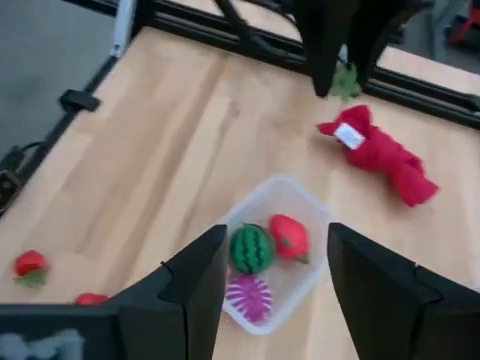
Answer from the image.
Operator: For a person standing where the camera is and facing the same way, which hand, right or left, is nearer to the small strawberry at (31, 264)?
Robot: Left.
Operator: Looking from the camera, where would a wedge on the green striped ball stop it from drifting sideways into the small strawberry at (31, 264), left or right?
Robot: Left.
